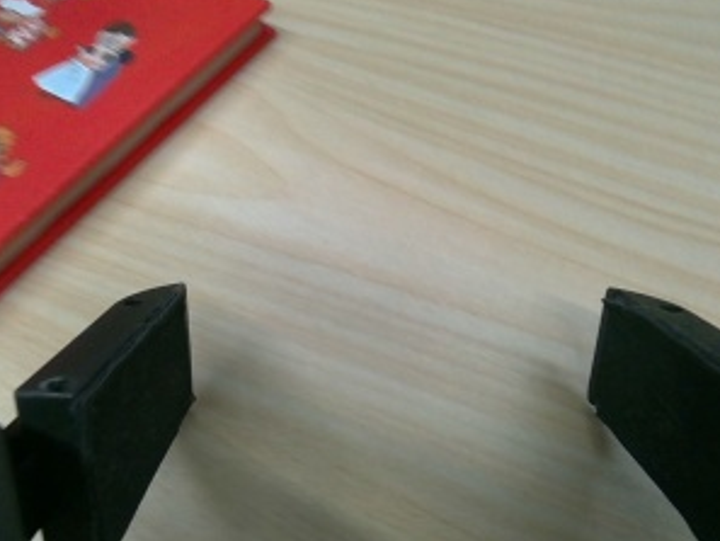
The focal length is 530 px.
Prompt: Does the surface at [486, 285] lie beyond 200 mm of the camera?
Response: no

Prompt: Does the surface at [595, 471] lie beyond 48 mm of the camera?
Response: yes

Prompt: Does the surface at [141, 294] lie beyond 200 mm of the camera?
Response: no

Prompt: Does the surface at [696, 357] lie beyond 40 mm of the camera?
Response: yes

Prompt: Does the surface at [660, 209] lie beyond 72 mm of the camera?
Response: yes

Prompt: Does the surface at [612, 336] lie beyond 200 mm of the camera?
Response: no

